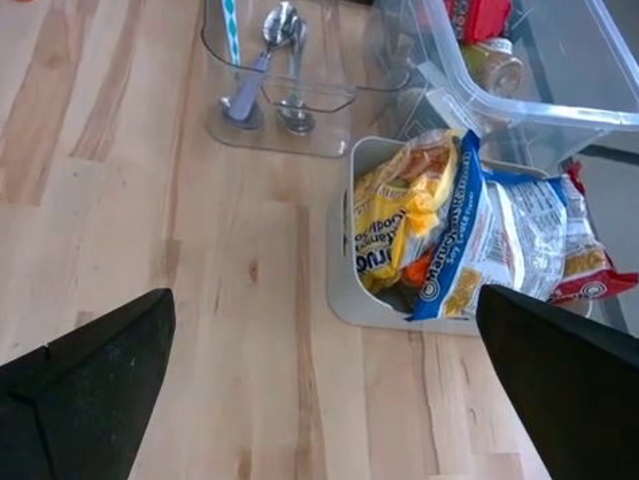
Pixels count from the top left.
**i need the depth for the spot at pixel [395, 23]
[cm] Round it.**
Looks like 46 centimeters.

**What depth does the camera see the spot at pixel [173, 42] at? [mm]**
About 436 millimeters from the camera.

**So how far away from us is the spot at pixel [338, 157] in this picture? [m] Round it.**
0.44 meters, roughly.

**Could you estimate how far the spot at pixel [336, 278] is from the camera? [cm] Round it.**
Depth: 35 centimeters.

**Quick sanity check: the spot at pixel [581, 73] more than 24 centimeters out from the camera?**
Yes

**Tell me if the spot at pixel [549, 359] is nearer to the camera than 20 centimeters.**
Yes

